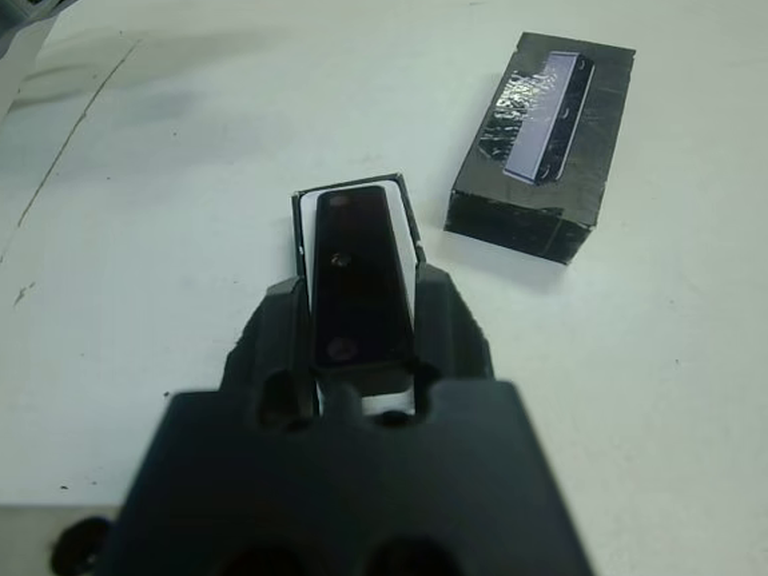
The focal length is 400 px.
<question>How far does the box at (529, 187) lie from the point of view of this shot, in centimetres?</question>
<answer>about 15.4 centimetres</answer>
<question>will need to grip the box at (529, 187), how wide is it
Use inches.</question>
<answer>about 2.1 inches</answer>
